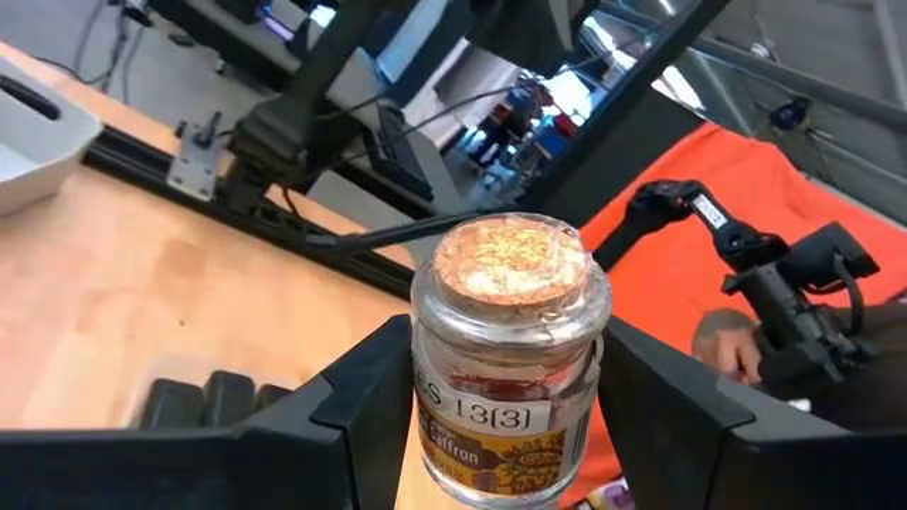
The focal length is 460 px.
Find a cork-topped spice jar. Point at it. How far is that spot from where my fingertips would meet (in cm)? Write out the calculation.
Where the fingertips would meet: at (499, 339), depth: about 11.0 cm
Cork-topped spice jar: at (506, 356), depth: about 7.6 cm
Forward = object depth - fingertip depth = 7.6 - 11.0 = -3.4 cm
Right of the fingertips: about -0.2 cm
Down from the fingertips: about -0.3 cm
Distance = sqrt(forward^2 + right^2 + down^2) = sqrt((-3.4)^2 + (-0.2)^2 + (-0.3)^2) = 3.4 cm
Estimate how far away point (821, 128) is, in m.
3.119
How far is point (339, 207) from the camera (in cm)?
89.7
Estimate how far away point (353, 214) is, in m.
0.915
